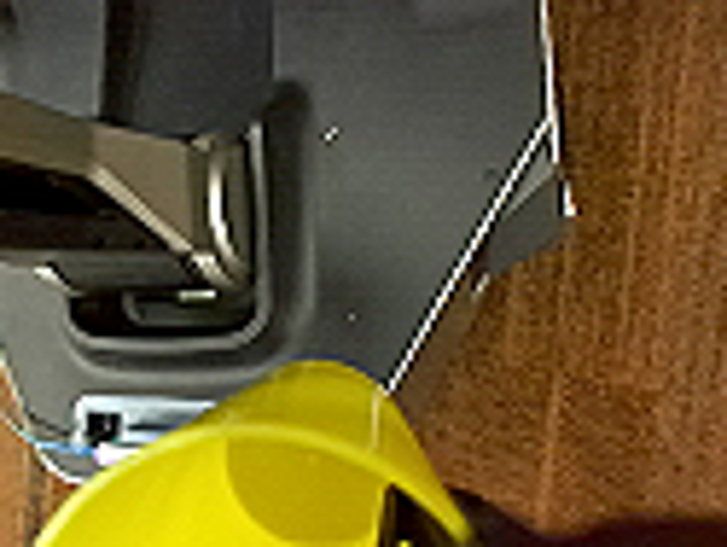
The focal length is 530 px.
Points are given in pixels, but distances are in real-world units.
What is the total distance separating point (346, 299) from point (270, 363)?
3.21 inches

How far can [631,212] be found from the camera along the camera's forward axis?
647mm

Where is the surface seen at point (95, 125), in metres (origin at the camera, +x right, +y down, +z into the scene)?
(-0.155, -0.086, 0.299)

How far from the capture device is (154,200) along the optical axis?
0.332 m

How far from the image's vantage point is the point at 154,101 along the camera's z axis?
536mm

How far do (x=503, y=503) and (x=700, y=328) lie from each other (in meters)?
0.326

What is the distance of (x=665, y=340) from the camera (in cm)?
64.1

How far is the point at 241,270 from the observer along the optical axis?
398mm

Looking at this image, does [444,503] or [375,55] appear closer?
[444,503]

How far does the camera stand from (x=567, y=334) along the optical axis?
0.669 metres

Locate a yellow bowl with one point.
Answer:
(252,468)

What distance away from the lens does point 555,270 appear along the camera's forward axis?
2.201ft

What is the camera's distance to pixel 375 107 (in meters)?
0.435

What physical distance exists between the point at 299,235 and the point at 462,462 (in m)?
0.440

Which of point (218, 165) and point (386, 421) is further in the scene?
point (218, 165)

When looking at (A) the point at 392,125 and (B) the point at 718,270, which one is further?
(B) the point at 718,270

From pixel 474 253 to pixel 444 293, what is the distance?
0.126 feet

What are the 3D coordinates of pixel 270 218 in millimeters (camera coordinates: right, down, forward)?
(-74, -44, 416)
